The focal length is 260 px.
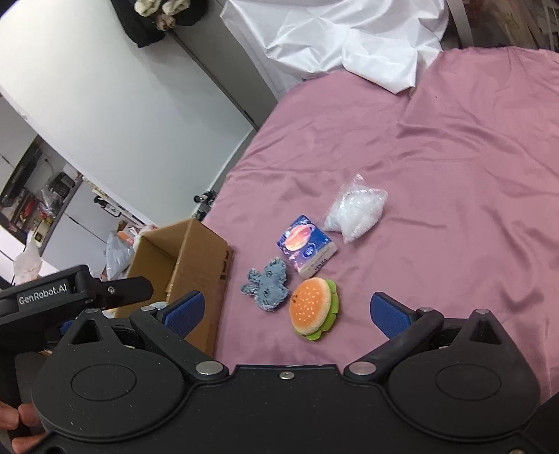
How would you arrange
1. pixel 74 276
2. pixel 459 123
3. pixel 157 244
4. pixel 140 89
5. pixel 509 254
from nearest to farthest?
pixel 74 276
pixel 509 254
pixel 459 123
pixel 157 244
pixel 140 89

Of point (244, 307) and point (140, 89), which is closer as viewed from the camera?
point (244, 307)

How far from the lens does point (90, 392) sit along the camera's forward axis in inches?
1.45

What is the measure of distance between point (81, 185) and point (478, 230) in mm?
2629

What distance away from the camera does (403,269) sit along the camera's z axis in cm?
23.0

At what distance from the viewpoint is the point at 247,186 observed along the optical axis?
48.6 centimetres

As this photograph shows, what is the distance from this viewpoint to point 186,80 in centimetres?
129.9

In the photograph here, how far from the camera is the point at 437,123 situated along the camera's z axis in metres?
0.294

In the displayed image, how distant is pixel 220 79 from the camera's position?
1.410 meters

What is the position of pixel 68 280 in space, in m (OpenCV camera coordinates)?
(-0.130, 0.030, 0.113)

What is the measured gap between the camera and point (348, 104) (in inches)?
17.57

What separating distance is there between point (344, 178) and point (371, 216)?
0.092m

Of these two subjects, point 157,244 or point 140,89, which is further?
point 140,89

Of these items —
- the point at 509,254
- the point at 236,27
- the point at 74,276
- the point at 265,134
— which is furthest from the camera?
the point at 236,27

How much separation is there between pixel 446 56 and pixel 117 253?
2.278 m

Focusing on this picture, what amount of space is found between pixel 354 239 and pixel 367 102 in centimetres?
29.5

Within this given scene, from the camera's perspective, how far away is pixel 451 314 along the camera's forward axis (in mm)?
171

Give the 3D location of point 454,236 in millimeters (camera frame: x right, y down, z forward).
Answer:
(157, 6, 209)

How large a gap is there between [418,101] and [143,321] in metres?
0.424

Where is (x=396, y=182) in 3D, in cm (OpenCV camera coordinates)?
(13.0, -5.7, 29.0)

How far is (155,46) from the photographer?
109.1cm

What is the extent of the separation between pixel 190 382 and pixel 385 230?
0.251 meters

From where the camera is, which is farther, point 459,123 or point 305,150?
point 305,150
